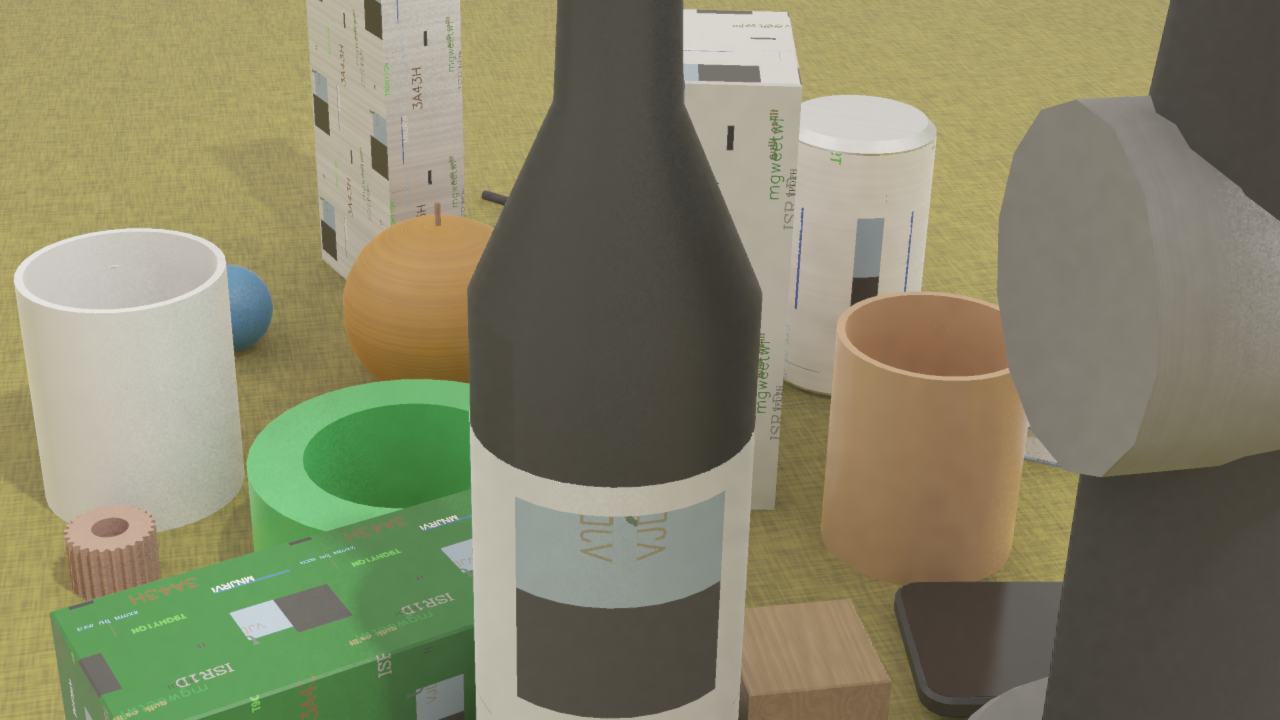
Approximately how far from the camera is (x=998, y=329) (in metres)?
0.698

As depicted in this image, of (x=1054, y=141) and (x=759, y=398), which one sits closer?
(x=1054, y=141)

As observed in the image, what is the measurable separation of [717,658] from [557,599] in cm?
5.2

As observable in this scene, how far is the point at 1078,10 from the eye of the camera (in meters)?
1.367

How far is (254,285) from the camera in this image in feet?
2.711

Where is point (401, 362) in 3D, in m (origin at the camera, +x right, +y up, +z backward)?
(-0.100, -0.001, -0.767)

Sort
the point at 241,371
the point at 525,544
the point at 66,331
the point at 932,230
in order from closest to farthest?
the point at 525,544
the point at 66,331
the point at 241,371
the point at 932,230

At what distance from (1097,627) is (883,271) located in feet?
1.038

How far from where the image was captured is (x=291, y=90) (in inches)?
45.92

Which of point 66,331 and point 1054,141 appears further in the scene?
point 66,331

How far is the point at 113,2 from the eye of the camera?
1329 mm

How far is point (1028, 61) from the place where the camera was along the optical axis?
125.4 centimetres

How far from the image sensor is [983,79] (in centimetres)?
121.7

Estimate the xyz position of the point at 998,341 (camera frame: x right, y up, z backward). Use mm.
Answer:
(137, 7, -700)

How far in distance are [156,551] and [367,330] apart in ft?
0.469

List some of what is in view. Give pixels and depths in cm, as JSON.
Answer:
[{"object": "gear", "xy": [111, 550], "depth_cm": 65.3}, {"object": "mug", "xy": [132, 374], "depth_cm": 67.4}]

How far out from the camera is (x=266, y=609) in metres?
0.549

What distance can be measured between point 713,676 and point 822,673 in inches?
2.98
